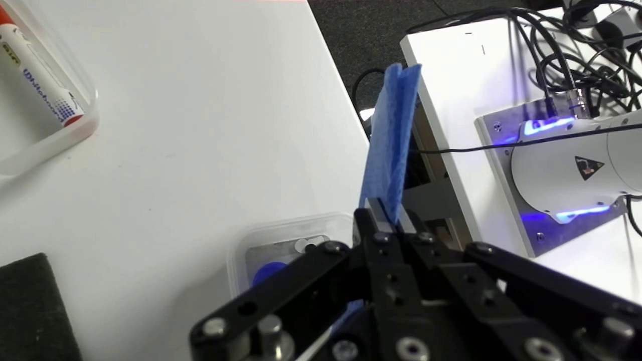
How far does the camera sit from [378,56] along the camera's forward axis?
4.727 feet

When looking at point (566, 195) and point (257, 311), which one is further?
point (566, 195)

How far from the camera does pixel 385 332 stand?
0.259 feet

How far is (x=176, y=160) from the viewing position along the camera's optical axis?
322 millimetres

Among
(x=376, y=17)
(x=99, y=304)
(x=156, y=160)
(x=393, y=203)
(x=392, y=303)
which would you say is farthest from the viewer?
(x=376, y=17)

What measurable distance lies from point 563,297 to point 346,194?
0.861 feet

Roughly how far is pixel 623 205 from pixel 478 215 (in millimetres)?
339

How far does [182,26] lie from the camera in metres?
0.346

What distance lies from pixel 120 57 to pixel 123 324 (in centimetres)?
22.5

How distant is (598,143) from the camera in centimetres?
49.0

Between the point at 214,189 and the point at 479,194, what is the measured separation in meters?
0.439

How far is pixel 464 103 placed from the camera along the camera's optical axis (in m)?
0.618

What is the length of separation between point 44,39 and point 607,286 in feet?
2.853

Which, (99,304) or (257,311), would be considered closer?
(257,311)

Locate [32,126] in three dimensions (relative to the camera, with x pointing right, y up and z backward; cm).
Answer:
(-23.1, 4.4, -29.4)

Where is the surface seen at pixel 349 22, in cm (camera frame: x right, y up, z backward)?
(10.3, 61.7, -142.9)

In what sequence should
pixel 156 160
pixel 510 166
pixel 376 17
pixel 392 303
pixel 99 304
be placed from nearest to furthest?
pixel 392 303 → pixel 99 304 → pixel 156 160 → pixel 510 166 → pixel 376 17

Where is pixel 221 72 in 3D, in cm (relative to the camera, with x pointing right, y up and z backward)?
(-9.6, 10.3, -34.9)

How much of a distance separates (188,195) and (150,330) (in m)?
0.112

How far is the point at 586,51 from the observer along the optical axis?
72.2 cm

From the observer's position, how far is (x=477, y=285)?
0.098 metres

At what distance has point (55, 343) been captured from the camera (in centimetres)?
26.4

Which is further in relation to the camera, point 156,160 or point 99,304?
point 156,160
